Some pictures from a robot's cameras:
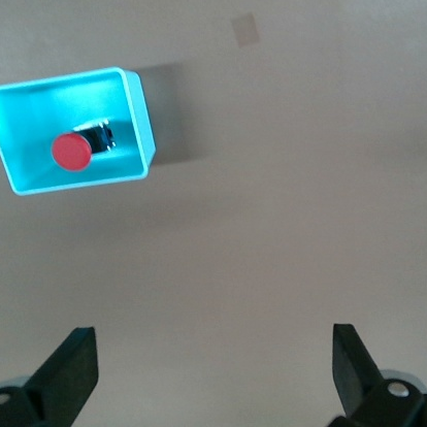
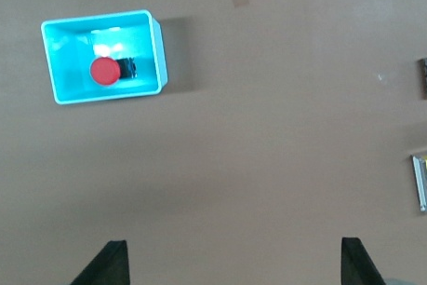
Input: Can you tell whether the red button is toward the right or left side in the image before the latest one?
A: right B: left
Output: B
